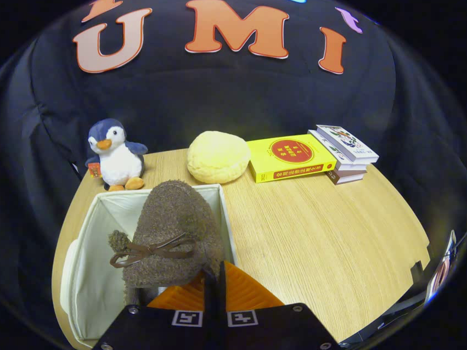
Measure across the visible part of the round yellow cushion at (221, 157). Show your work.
Real size ≈ 16.1 cm
Endpoints: (186, 156), (249, 158)
Apparent size = √((249 - 186)² + (158 - 156)²) = 63 px
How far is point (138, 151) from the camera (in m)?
0.434
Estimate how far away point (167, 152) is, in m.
0.606
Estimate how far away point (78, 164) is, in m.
0.697
